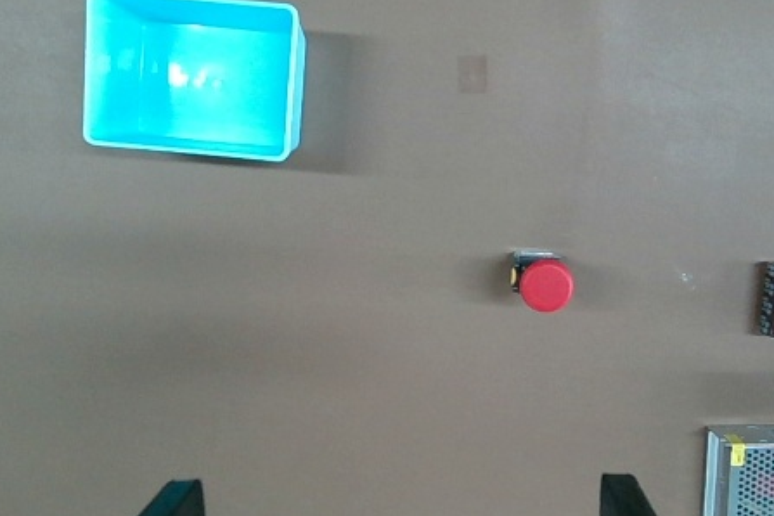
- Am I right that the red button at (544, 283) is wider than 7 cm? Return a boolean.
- False
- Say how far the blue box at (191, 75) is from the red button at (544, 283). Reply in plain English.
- Roughly 32.2 cm.
